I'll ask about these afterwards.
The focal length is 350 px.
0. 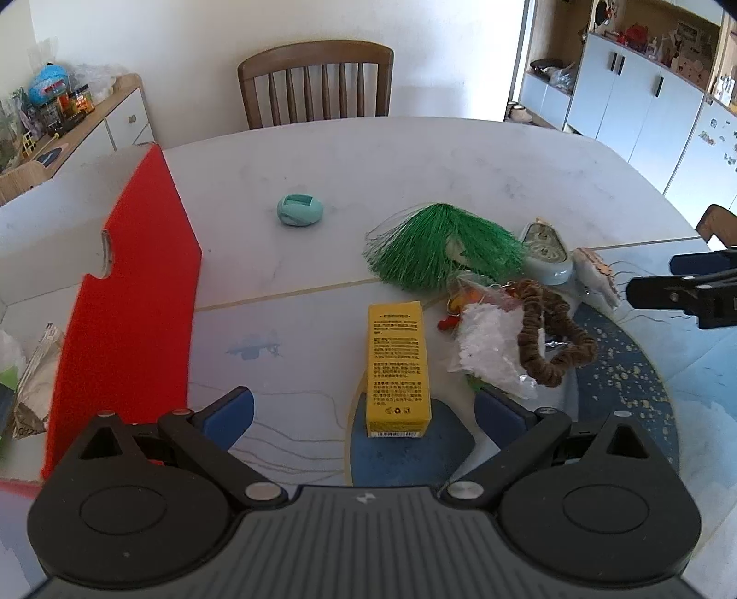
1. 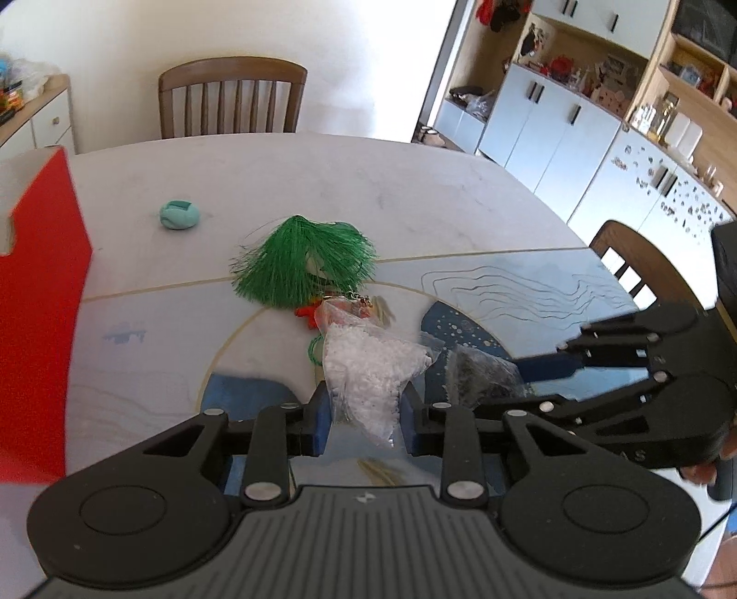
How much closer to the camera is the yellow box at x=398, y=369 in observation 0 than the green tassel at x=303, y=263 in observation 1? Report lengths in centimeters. 7.0 centimetres.
